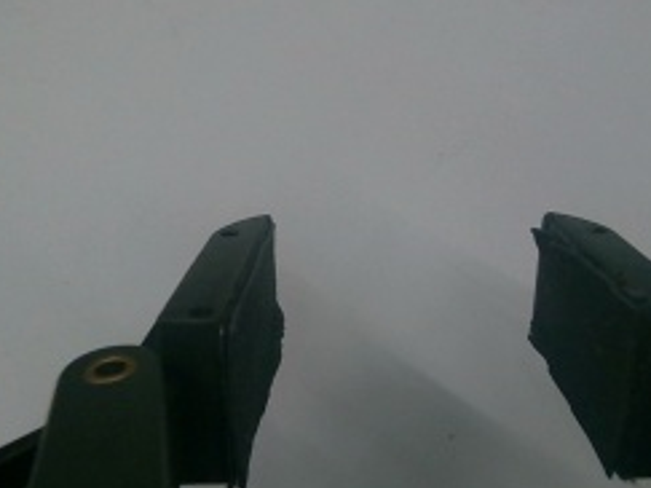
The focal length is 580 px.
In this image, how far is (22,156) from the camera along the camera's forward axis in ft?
0.54

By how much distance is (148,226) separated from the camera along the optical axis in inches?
5.98

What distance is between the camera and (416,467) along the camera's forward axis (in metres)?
0.12

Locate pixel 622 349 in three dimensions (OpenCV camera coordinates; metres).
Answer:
(0.038, 0.013, 0.072)

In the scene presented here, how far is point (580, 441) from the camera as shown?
12.5cm

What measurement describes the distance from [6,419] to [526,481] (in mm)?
107

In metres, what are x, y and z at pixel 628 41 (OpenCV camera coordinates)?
(0.114, -0.076, 0.209)

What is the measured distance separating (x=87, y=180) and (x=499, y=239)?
112 mm

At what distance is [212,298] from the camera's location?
0.07 meters

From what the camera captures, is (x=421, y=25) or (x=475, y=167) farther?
(x=421, y=25)

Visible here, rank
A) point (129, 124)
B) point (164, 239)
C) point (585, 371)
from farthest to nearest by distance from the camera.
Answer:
1. point (129, 124)
2. point (164, 239)
3. point (585, 371)

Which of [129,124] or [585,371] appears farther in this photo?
[129,124]

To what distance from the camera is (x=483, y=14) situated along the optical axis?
0.21 m

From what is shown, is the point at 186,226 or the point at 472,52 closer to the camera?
the point at 186,226

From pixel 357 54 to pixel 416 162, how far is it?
0.05 m

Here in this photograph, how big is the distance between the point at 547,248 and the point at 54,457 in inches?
2.86

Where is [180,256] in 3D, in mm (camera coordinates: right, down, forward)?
(-36, 3, 147)

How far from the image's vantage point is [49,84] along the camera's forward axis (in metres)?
0.18

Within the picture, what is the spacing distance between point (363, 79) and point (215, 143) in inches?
2.15

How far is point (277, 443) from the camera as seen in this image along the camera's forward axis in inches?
4.81

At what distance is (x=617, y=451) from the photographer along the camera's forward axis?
2.91 inches

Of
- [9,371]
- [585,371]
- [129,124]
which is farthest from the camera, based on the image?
[129,124]

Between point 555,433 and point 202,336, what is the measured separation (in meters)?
0.09
